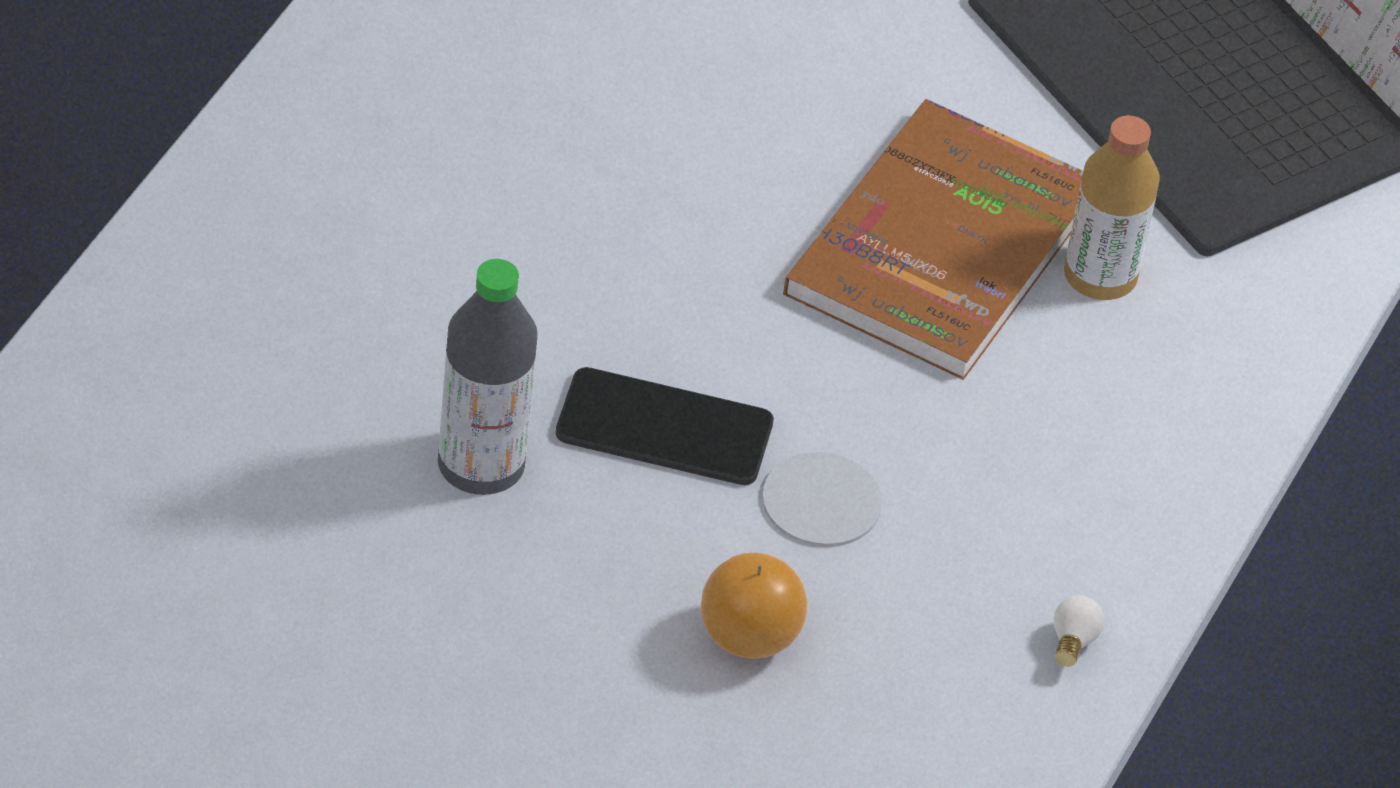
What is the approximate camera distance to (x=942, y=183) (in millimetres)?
4220

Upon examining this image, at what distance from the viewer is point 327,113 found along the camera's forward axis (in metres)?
4.24

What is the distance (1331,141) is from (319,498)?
88.1 cm

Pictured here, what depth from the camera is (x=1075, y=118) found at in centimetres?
430.3

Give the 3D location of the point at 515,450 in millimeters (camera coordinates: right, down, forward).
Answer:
(-134, 41, 3976)

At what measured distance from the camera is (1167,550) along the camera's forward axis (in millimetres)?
4021

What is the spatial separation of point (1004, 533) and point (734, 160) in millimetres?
414

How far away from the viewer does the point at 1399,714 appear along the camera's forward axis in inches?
191.10

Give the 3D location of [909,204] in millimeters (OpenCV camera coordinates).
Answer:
(161, -146, 4202)

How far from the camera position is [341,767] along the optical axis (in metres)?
3.82

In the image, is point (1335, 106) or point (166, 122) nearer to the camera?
point (1335, 106)

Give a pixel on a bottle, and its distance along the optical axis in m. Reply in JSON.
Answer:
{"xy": [1113, 213], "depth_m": 4.110}

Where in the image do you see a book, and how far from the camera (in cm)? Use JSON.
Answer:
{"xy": [940, 239], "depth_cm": 418.1}

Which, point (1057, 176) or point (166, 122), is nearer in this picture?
point (1057, 176)

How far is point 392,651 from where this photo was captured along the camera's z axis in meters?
3.90

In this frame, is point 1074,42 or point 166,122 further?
point 166,122

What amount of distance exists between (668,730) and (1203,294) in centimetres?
61.0

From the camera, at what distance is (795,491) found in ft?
13.20

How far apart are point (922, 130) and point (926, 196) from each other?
0.232 ft
